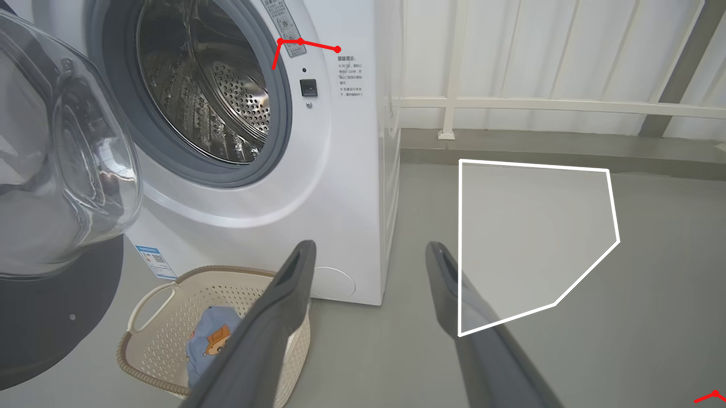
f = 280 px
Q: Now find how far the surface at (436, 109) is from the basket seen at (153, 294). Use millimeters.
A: I'd say 1241 mm.
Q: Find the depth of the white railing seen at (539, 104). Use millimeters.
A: It's roughly 1111 mm from the lens.
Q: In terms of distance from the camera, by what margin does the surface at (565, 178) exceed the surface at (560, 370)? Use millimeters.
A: Roughly 551 mm.
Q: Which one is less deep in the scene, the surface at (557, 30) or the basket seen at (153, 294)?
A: The nearer one is the basket seen at (153, 294).
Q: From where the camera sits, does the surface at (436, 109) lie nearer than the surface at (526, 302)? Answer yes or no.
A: No.
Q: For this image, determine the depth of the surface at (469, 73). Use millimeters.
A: About 1160 mm from the camera.
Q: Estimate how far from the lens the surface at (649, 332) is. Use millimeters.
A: It's 535 mm away.
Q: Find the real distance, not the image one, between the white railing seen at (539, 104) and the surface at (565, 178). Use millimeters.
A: About 322 mm, straight-line.
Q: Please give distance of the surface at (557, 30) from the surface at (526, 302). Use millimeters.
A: Around 1057 mm, point to point.
